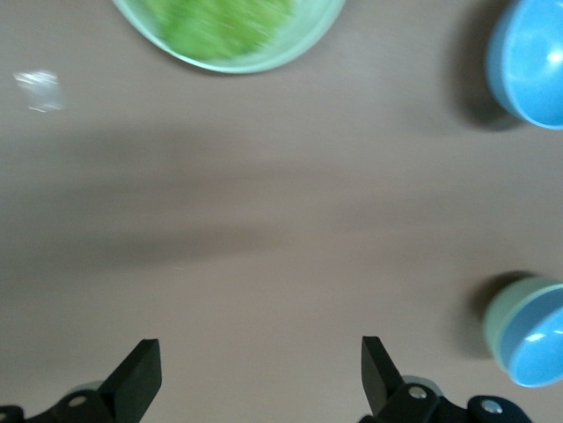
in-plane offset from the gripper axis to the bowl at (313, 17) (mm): right 35 and up 217
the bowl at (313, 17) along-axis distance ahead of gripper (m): 0.140
